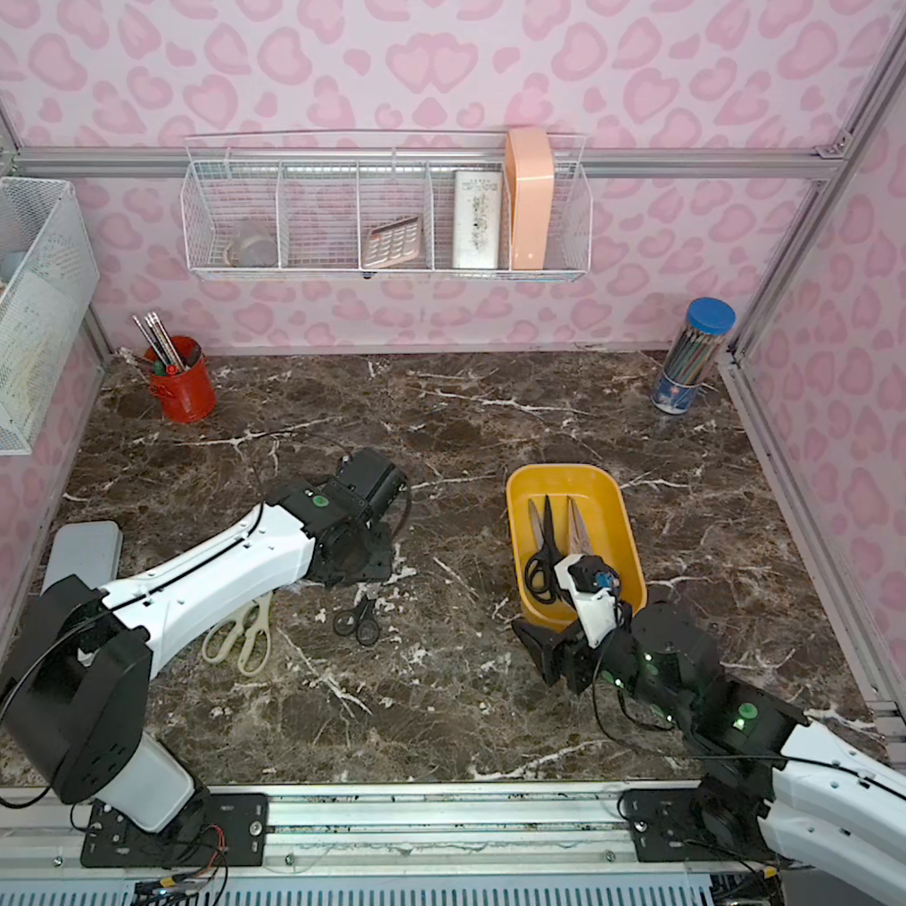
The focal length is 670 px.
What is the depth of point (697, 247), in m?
1.115
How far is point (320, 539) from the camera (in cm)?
59.4
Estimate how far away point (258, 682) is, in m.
0.857
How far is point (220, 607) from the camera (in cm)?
52.0
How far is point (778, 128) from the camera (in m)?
0.957
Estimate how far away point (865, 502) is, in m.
0.975
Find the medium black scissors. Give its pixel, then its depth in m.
(358, 621), 0.905 m
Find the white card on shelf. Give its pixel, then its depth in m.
(476, 217), 0.944 m
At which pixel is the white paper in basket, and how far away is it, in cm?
(37, 319), 87.7 cm
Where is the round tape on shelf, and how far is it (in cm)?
(249, 251), 95.2 cm
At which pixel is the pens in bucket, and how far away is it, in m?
(168, 360), 1.102 m
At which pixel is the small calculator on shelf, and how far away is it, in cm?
(397, 242), 95.7 cm
